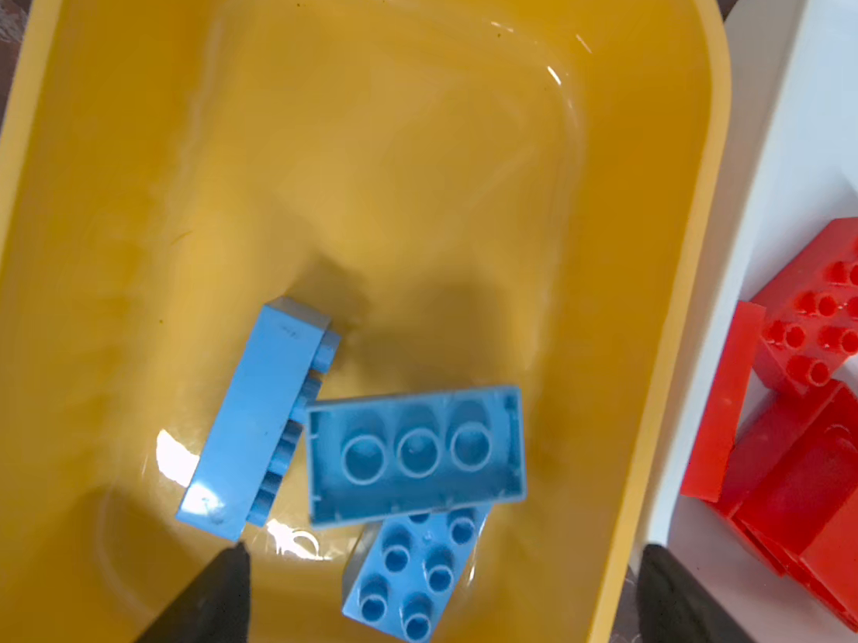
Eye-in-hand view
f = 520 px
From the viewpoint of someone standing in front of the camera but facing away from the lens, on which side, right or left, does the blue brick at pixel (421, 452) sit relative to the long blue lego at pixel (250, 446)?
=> right
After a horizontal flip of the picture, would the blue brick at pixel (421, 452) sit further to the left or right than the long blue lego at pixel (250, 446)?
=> left
